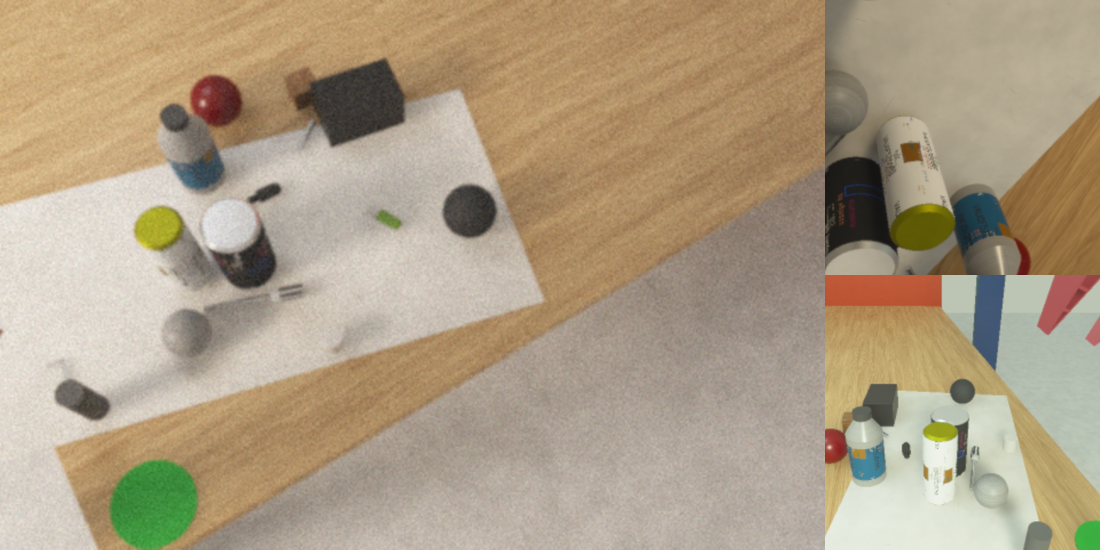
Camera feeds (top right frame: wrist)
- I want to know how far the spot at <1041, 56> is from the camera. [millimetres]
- 466 mm
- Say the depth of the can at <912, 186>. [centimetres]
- 38.6 cm
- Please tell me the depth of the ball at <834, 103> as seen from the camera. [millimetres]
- 387 mm
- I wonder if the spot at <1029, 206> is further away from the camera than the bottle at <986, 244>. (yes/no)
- yes
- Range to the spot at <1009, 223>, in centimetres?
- 61.0 cm
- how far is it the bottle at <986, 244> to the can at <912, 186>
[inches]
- 5.3 in
